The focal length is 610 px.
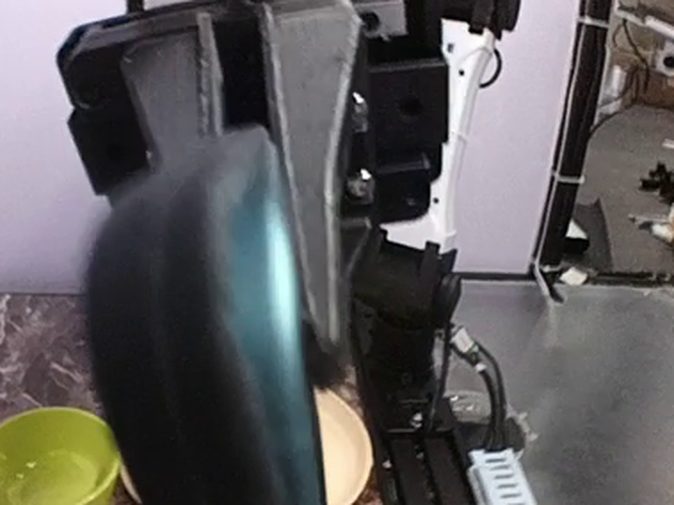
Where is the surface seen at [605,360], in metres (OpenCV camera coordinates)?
(0.314, 0.119, 0.657)

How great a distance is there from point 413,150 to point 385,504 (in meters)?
0.357

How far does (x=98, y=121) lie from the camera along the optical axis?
5.67 inches

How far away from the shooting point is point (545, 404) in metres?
0.574

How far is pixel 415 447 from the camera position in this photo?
51.0 cm

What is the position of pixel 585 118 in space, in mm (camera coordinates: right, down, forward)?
(313, -171, 715)

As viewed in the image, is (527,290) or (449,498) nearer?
(449,498)

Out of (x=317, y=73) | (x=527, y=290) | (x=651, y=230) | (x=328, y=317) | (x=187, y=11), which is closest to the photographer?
(x=328, y=317)

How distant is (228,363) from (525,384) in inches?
24.09

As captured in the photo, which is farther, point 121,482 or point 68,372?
point 68,372

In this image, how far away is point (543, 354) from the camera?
0.656 metres

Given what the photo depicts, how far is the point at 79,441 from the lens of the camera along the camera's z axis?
1.405 feet

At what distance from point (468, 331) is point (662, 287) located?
384mm

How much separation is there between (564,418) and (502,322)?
172 millimetres

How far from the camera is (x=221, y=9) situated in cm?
13.8

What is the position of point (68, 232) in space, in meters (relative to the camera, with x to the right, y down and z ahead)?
(-0.340, -0.030, 0.725)

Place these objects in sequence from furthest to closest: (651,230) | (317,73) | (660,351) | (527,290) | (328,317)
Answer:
1. (651,230)
2. (527,290)
3. (660,351)
4. (317,73)
5. (328,317)

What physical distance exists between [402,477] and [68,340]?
14.74 inches

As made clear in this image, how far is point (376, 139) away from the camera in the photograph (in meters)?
0.157

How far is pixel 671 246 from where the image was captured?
3.193 m

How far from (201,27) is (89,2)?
594 millimetres

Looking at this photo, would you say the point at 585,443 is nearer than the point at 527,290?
Yes

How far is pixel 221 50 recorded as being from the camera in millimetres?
134
